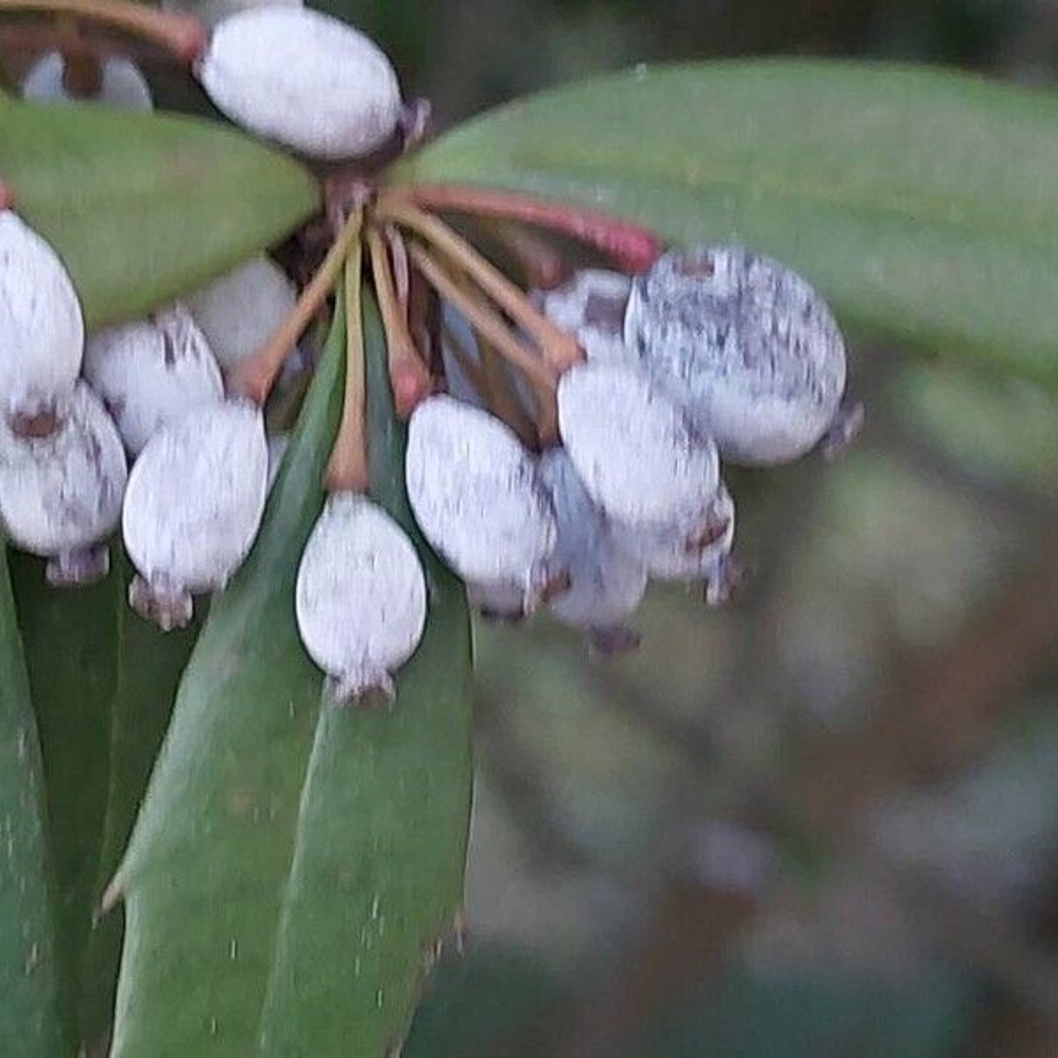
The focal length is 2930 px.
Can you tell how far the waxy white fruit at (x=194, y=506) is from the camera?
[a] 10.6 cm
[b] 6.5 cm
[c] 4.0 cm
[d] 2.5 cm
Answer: [a] 10.6 cm
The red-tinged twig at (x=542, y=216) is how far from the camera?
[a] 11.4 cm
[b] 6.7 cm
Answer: [a] 11.4 cm
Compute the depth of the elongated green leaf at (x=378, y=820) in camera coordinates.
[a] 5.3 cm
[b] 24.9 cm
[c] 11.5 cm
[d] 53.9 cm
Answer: [c] 11.5 cm
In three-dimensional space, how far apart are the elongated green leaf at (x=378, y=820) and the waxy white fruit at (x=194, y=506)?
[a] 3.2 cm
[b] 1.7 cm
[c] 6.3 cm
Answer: [b] 1.7 cm
